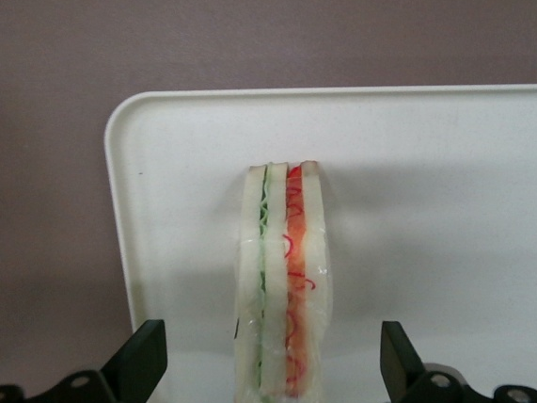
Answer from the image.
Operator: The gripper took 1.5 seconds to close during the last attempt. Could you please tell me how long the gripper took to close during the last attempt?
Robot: The gripper took 1.5 seconds to close.
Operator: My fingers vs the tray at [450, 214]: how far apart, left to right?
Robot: right 4.7 inches
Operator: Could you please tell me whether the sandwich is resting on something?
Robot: Yes, it is.
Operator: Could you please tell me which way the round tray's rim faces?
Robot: The tray isn't round; it has straight edges and a rounded corner.
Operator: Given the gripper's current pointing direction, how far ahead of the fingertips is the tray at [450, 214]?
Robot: 4.2 inches
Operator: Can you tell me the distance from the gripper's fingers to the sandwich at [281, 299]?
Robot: 1.1 inches
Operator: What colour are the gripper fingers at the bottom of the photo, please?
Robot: Black
